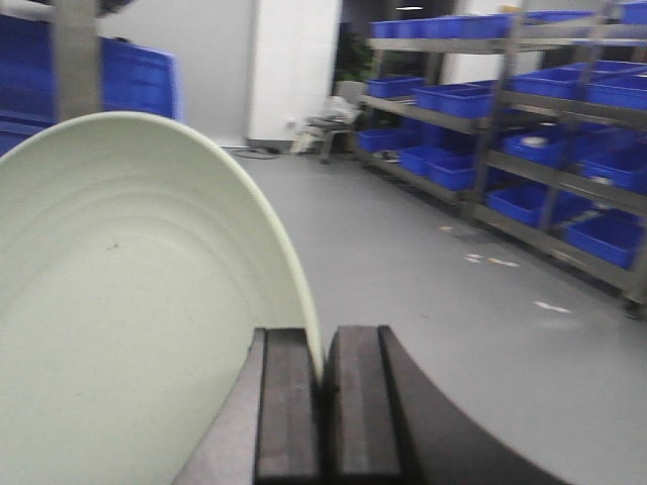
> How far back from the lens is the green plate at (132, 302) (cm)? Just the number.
19.9
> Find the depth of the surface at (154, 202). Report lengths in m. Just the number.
0.211
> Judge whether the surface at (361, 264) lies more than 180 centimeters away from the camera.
yes
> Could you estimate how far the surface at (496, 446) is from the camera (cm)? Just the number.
7.7
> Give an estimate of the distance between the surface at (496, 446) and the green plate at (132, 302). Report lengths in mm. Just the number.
159
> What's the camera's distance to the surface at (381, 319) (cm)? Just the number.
215.3
